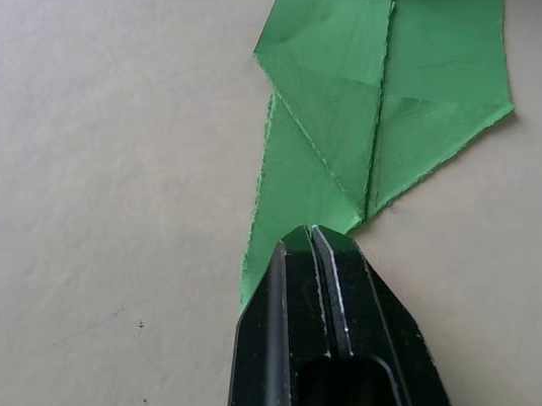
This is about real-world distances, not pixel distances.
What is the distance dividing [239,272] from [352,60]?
2.99 inches

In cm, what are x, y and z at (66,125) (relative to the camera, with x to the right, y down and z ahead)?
(-6.4, -2.4, 12.5)

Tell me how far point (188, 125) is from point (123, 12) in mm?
56

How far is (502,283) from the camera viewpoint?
9.9 centimetres

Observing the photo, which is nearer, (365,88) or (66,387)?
(66,387)

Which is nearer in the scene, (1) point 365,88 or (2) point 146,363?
(2) point 146,363

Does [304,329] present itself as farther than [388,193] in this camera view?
No

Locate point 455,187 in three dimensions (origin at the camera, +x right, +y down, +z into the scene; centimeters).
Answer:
(5.2, -0.4, 11.0)

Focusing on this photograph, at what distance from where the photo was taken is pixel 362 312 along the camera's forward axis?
0.210 ft

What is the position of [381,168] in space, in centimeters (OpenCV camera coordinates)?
(3.1, -1.0, 11.3)

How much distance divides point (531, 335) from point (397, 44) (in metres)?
0.094

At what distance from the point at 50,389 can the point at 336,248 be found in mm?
76

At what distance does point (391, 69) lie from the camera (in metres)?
0.126

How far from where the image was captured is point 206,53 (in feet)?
0.440

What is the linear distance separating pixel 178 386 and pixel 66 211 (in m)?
0.058

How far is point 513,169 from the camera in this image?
11.1cm

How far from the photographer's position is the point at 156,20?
14.1 centimetres

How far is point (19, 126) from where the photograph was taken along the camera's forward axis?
4.96 inches

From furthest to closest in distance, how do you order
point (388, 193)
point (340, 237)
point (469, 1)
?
point (469, 1) → point (388, 193) → point (340, 237)

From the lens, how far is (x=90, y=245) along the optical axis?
0.358ft

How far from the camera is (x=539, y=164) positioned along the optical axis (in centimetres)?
11.2

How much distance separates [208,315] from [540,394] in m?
0.080

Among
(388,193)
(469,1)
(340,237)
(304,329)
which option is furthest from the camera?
(469,1)
